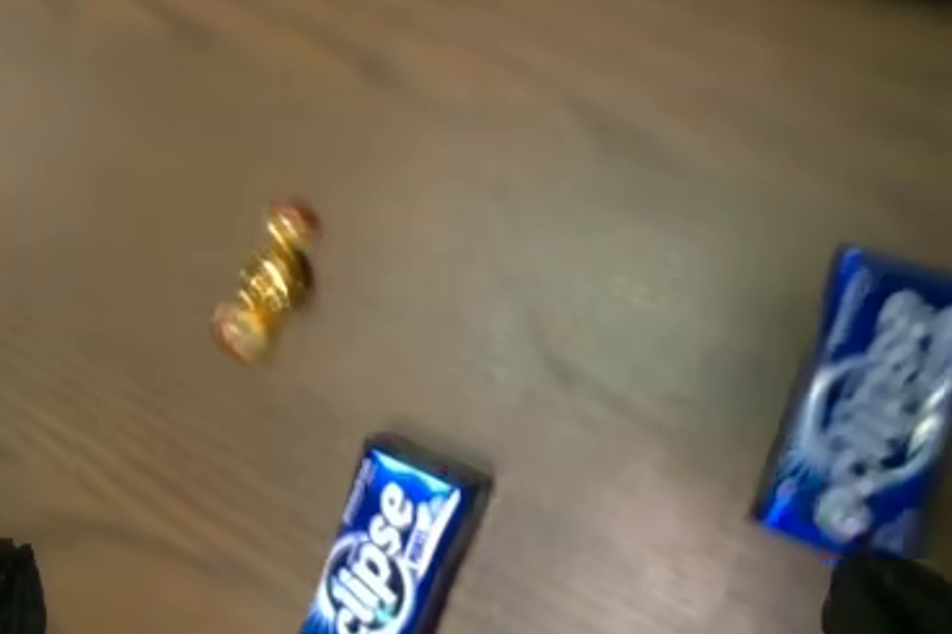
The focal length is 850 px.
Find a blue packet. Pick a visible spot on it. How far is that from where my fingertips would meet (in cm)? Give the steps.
Where the fingertips would meet: pixel (445, 548), depth ~ 9.9 cm
Blue packet: pixel (384, 573), depth ~ 24.9 cm
Ahead = object depth - fingertip depth = 24.9 - 9.9 = 15.0 cm
Right of the fingertips ~ -1.8 cm
Down from the fingertips ~ 5.3 cm
Distance = sqrt(ahead**2 + right**2 + down**2) = sqrt(15.0**2 + (-1.8)**2 + 5.3**2) = 16.0 cm
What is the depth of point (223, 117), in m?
0.314
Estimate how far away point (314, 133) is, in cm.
29.9
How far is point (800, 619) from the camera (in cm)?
23.4
